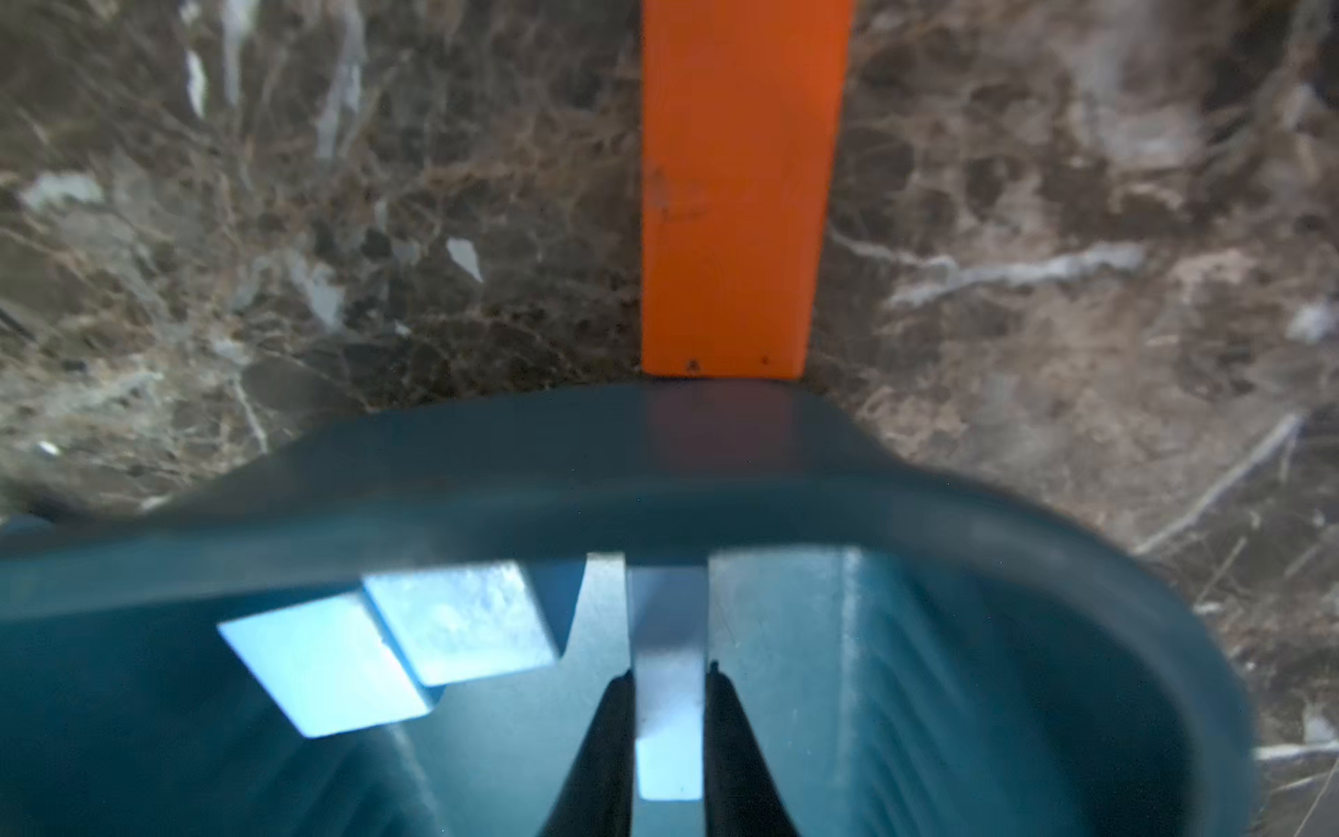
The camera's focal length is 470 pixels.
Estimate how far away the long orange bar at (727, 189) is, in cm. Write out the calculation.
True span ≈ 2.9 cm
Endpoints: (641, 189), (828, 190)
Span in the image = √((828 - 641)² + (190 - 189)²) = 187 px
Distance = focal length × true span / span in the image = 470 × 2.9 / 187 = 7.3 cm
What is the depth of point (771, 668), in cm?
12.8
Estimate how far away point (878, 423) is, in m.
0.104
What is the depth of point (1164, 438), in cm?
10.4
